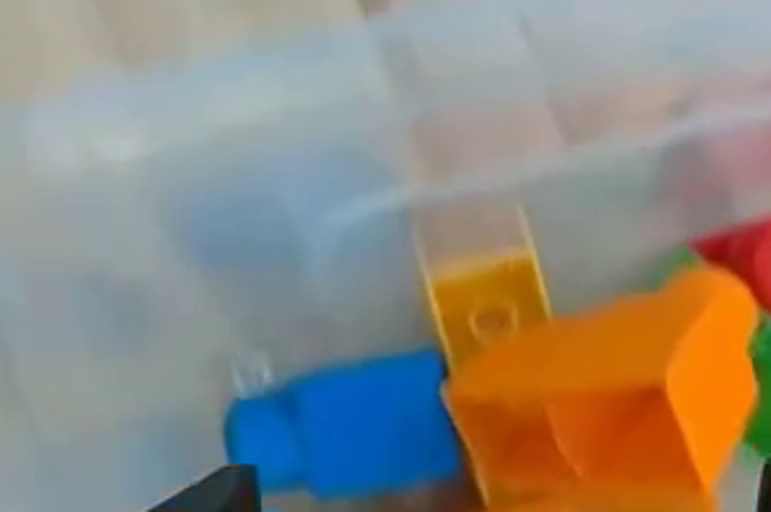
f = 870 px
Next: overall length of the bricks at pixel column 601, row 409. Answer in a sentence.
My estimate is 2.9 in.
